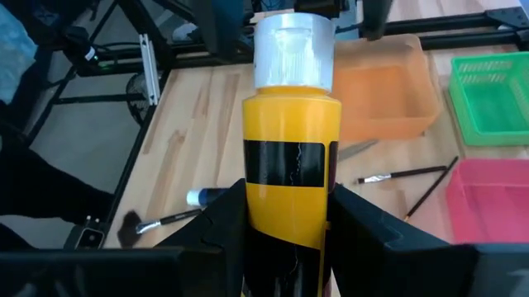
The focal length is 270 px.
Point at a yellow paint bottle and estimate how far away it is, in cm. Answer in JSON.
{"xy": [291, 114], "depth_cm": 7.7}
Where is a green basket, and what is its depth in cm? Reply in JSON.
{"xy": [489, 79], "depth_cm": 46.1}
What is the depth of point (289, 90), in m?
0.080
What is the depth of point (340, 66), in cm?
55.1
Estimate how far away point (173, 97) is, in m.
0.619
